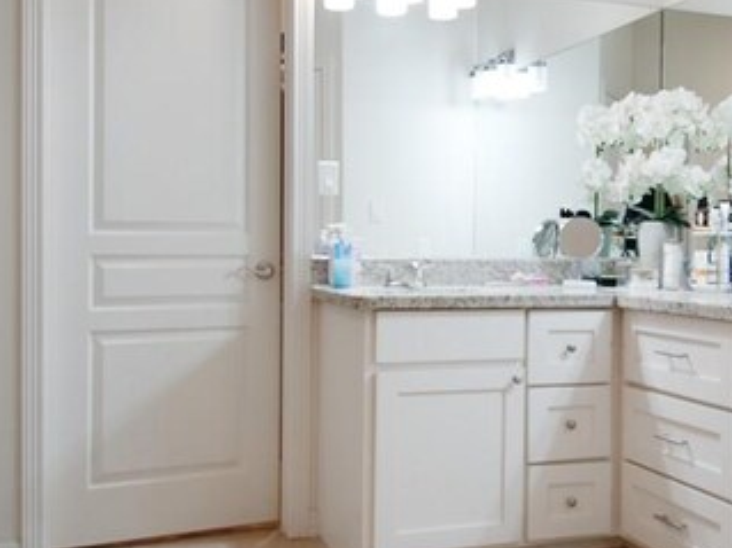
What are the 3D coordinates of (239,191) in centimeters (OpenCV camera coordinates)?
(-42, -28, 318)

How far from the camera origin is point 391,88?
3.23m

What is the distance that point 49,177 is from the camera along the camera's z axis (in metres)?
2.96

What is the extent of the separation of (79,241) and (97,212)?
11 cm

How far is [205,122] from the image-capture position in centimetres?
313

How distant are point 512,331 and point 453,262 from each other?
623 mm

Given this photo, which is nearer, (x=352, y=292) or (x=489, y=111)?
(x=352, y=292)

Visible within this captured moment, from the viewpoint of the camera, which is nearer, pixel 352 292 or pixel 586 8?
pixel 352 292

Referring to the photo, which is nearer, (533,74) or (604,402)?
(604,402)

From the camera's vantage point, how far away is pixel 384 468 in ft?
8.69

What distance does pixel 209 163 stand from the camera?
314cm

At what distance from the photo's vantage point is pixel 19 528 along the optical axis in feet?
9.59

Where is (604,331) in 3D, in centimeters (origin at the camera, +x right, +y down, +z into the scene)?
(74, 18, 283)

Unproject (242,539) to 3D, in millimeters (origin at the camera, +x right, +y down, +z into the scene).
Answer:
(-401, 873, 3128)

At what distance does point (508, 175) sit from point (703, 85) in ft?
2.50

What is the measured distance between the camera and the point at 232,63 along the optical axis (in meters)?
3.16

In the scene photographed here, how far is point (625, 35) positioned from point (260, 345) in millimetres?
1802

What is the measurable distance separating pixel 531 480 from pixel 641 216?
1107mm

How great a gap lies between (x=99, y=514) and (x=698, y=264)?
213 cm

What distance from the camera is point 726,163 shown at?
3.06 meters

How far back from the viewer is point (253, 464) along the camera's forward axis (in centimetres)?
322
